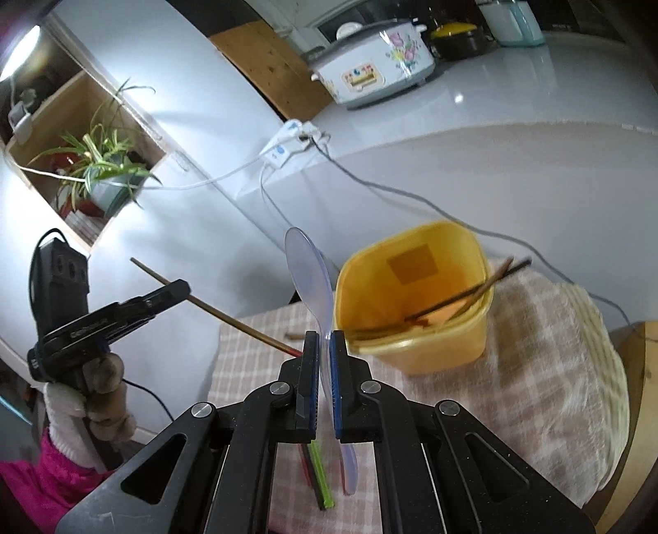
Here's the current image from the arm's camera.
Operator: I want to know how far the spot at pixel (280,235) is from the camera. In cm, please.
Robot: 64.1
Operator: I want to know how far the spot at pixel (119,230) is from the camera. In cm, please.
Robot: 39.7
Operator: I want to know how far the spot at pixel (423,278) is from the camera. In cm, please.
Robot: 28.1
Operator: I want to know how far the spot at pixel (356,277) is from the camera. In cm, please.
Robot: 27.1
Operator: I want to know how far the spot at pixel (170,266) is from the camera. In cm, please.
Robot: 49.1
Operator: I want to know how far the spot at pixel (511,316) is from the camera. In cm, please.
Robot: 24.4
